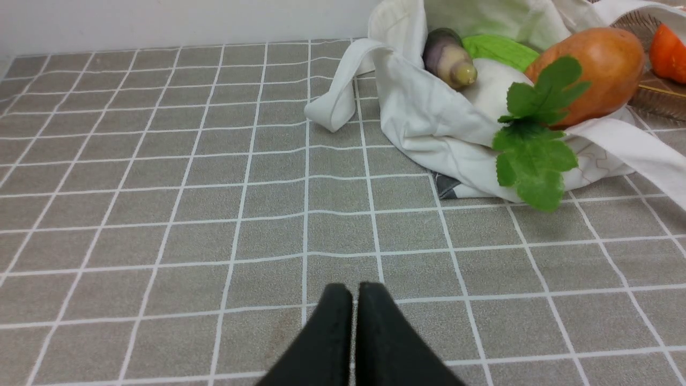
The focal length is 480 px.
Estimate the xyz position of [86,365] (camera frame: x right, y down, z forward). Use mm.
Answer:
(-137, 88, 257)

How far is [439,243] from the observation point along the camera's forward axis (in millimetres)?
318

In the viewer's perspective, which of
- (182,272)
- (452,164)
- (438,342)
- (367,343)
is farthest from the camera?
(452,164)

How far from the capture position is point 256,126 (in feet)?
1.38

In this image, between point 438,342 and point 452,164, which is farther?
point 452,164

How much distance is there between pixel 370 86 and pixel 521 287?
0.837 ft

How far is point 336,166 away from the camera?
37.9 cm

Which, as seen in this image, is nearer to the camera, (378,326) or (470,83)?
(378,326)

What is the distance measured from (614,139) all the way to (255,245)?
237mm

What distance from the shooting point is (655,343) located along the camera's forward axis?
0.26 meters

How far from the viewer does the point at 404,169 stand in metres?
0.38

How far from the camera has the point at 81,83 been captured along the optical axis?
0.48 meters

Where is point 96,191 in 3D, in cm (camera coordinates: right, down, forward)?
(-18.4, -0.5, 36.0)

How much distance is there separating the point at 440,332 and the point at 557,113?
0.15m

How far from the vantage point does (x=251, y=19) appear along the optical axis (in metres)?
0.53

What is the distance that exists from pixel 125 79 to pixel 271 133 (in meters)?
0.18

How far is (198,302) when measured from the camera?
0.938ft

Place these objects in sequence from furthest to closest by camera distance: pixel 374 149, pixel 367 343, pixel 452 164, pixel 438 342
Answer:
1. pixel 374 149
2. pixel 452 164
3. pixel 438 342
4. pixel 367 343

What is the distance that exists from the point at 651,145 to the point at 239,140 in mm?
296

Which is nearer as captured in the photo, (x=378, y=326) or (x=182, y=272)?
(x=378, y=326)

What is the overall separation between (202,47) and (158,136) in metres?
0.17

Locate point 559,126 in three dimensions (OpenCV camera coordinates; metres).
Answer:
(0.145, -0.049, 0.330)

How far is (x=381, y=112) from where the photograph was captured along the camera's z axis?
40.4 cm
